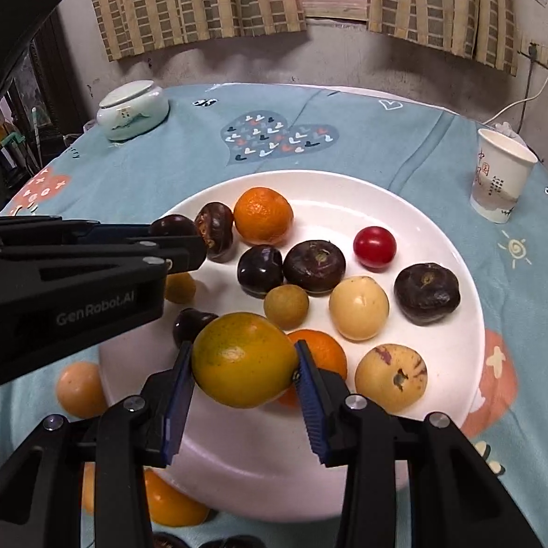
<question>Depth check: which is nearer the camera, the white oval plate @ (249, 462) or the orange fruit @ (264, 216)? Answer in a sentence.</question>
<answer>Depth-wise, of the white oval plate @ (249, 462) and the orange fruit @ (264, 216), the nearer is the white oval plate.</answer>
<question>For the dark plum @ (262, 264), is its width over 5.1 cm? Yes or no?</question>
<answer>no</answer>
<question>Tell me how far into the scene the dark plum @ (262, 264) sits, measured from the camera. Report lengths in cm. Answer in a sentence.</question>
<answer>The camera sees the dark plum @ (262, 264) at a depth of 19.0 cm.</answer>
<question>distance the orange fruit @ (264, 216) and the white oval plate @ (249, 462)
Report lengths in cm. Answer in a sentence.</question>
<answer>The Euclidean distance from the orange fruit @ (264, 216) to the white oval plate @ (249, 462) measures 16.3 cm.</answer>
